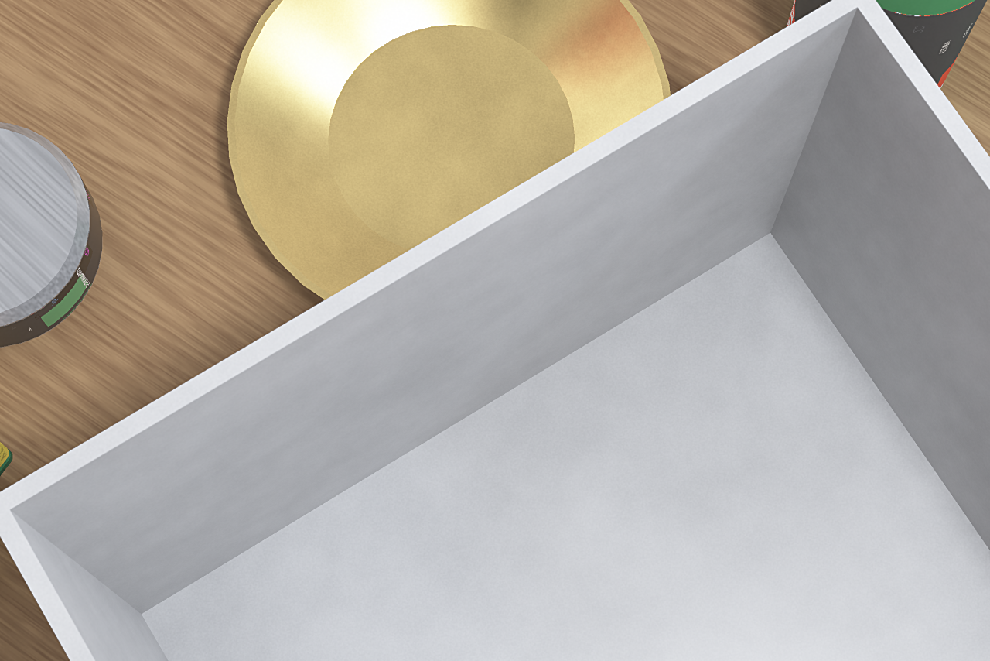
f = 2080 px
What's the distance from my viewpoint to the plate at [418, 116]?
~84.7 centimeters
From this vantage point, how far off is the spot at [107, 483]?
~61.7 centimeters
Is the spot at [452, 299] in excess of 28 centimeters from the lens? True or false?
True
